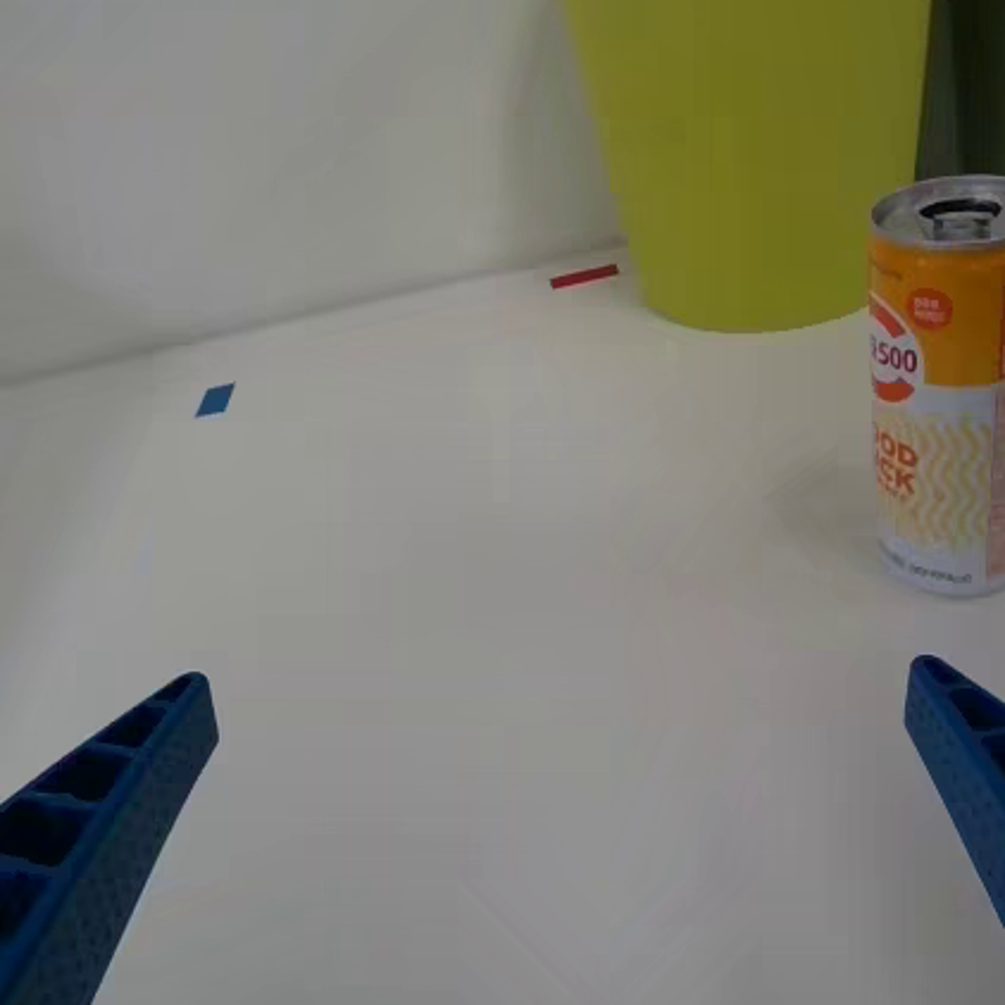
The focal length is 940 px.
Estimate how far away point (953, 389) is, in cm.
27.4
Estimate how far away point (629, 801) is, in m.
0.270
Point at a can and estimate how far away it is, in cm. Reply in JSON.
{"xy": [960, 386], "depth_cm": 27.3}
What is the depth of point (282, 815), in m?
0.292
